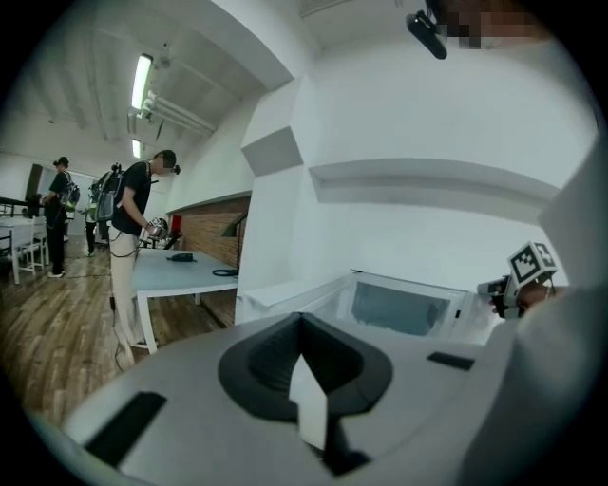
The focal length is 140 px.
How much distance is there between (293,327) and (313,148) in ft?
2.722

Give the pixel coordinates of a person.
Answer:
(133,237)

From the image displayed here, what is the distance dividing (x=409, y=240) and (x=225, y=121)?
2.709 meters

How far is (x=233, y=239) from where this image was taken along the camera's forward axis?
4.408 ft

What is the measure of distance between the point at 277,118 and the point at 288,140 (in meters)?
0.172

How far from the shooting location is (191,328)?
124.1cm

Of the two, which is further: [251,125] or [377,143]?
[251,125]

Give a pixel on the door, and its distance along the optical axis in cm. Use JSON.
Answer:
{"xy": [399, 308], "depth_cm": 38.8}

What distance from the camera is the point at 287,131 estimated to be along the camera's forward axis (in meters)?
0.591

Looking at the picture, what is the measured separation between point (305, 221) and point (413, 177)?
1.968 feet

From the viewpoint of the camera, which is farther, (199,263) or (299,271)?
(199,263)

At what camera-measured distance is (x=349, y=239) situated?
724 millimetres

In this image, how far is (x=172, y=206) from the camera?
2712 mm

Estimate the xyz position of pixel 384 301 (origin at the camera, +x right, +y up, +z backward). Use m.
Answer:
(0.263, -0.191, -0.413)

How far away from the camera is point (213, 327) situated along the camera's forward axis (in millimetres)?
1384

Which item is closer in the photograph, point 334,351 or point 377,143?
point 334,351

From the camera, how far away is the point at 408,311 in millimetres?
368

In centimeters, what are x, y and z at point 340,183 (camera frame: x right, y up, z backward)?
(21.2, 34.2, -77.4)

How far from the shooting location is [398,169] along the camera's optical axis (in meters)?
0.550
